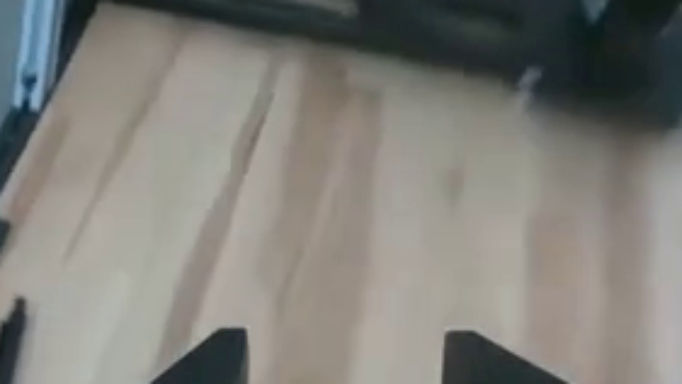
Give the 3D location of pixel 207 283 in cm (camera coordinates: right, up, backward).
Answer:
(-7.8, -5.3, -45.2)

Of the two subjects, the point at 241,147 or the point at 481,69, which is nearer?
the point at 241,147

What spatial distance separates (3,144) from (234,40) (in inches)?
6.88

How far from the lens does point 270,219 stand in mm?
480

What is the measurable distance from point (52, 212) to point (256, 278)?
13.2 cm

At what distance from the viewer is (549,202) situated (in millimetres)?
509

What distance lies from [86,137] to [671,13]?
378 mm

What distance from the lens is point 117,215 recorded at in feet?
1.54

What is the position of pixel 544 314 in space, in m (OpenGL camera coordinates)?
(0.116, -0.071, -0.464)

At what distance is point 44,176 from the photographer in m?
0.48

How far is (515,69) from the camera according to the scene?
21.81 inches

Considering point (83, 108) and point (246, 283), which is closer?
point (246, 283)

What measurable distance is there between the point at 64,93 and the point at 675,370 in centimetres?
41.3

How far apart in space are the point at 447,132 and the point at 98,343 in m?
0.26

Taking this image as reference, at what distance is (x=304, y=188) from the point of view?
49.6 centimetres

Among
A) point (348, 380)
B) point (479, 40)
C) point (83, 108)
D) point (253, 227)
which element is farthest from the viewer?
point (479, 40)

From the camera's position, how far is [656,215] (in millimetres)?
513

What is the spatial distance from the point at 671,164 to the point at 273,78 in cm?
26.9

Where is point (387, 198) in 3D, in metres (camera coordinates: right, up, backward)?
(0.027, -0.004, -0.499)

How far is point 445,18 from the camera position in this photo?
1.833 ft

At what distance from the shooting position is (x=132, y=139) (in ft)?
1.65

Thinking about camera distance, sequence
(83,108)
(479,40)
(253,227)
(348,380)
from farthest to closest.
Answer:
(479,40) > (83,108) > (253,227) > (348,380)

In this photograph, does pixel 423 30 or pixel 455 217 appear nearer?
pixel 455 217
